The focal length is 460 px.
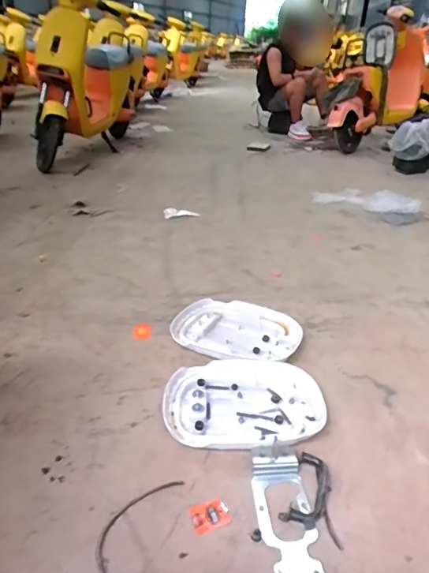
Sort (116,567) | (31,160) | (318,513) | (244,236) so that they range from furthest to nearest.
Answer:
(31,160), (244,236), (318,513), (116,567)

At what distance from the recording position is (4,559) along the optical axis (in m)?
0.721

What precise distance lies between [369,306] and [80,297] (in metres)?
0.937

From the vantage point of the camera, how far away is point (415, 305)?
4.924 ft

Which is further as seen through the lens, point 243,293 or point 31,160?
point 31,160

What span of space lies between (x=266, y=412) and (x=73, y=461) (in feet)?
1.393

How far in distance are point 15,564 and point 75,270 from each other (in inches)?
37.64

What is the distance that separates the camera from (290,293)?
5.016 ft

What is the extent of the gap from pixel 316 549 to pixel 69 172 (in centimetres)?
208.5

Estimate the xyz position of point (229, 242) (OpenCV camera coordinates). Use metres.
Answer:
(0.059, -0.169, 1.762)

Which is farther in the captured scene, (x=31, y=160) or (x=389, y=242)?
(x=31, y=160)

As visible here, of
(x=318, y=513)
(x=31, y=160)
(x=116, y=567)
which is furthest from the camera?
(x=31, y=160)

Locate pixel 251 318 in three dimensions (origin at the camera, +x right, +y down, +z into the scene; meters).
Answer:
(0.110, 0.094, 1.340)

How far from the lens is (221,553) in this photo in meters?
0.771

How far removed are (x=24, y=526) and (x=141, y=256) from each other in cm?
97.4

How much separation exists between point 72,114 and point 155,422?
6.538 ft

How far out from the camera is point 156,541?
770 mm

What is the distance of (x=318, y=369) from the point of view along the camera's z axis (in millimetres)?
1197

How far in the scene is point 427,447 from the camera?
3.209ft

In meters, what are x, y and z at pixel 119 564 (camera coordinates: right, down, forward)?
(-0.152, 0.446, 0.732)

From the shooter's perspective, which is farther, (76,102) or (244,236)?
(76,102)

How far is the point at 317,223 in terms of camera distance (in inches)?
80.02

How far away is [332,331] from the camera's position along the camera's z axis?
1.376 metres
